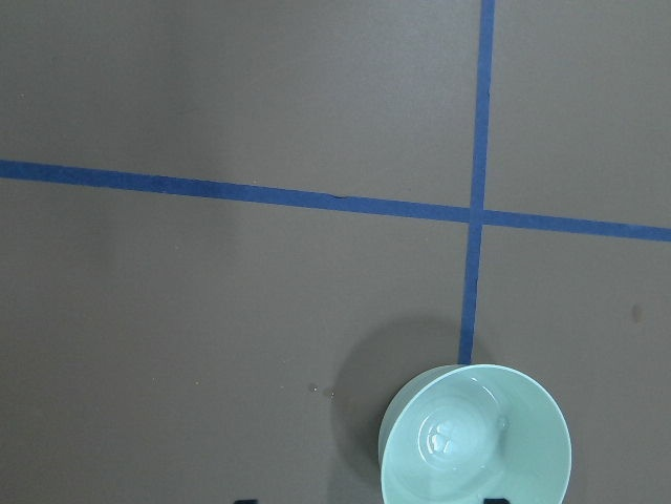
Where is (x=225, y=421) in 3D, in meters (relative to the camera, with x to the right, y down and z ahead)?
(-0.068, 0.104, 0.301)

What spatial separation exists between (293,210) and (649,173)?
261 millimetres

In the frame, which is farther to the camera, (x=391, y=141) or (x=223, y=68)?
(x=391, y=141)

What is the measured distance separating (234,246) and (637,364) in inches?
11.87

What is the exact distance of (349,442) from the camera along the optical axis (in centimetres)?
31.6

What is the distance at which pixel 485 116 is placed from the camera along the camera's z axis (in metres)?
0.33

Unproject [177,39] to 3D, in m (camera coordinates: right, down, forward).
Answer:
(-0.094, -0.128, 0.290)

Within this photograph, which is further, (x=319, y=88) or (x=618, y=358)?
(x=618, y=358)

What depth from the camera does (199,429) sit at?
298 millimetres

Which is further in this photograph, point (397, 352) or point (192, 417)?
point (397, 352)

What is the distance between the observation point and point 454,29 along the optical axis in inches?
12.63

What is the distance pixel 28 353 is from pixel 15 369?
12 mm

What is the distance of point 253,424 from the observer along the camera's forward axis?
0.999 feet

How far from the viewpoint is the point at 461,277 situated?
0.33m

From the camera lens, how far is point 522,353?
13.28 inches

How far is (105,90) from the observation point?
0.930ft

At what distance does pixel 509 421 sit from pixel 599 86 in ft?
0.79

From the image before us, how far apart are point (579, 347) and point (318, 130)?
0.24 m

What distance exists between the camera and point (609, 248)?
34.8 cm

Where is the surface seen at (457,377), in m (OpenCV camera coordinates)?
(0.080, 0.081, 0.319)

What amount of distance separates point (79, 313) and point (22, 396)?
0.06m
